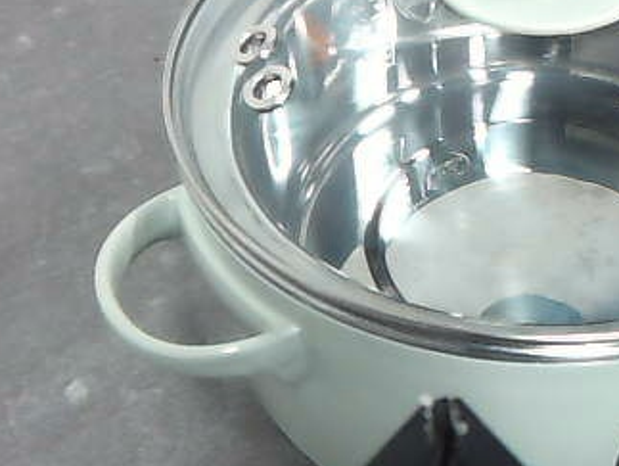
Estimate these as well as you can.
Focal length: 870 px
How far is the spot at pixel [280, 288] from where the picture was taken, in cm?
23.6 centimetres.
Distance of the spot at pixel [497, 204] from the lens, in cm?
38.5 centimetres.
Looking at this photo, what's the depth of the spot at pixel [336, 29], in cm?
33.7 centimetres.
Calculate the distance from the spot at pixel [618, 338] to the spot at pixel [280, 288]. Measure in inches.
3.5 inches.
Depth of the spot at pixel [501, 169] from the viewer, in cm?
38.9 centimetres.
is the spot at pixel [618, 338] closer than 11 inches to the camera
Yes.
